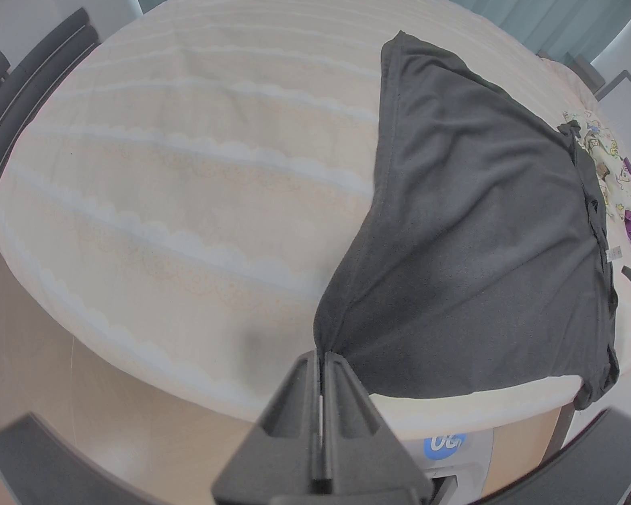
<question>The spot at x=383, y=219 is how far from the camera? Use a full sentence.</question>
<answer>The spot at x=383, y=219 sits 5.1in from the camera.</answer>
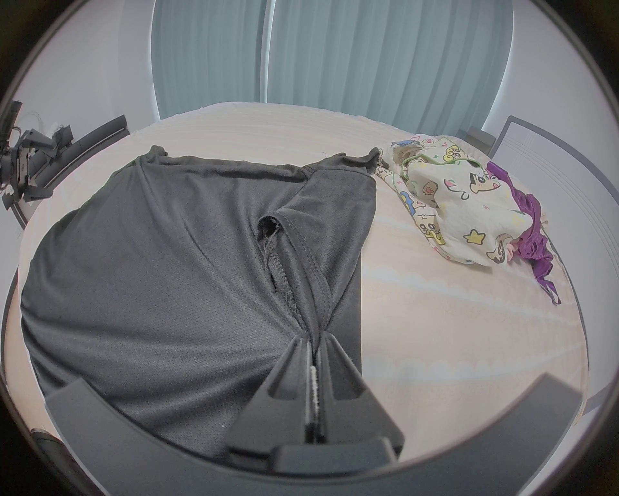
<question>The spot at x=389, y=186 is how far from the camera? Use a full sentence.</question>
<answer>The spot at x=389, y=186 sits 9.6in from the camera.</answer>
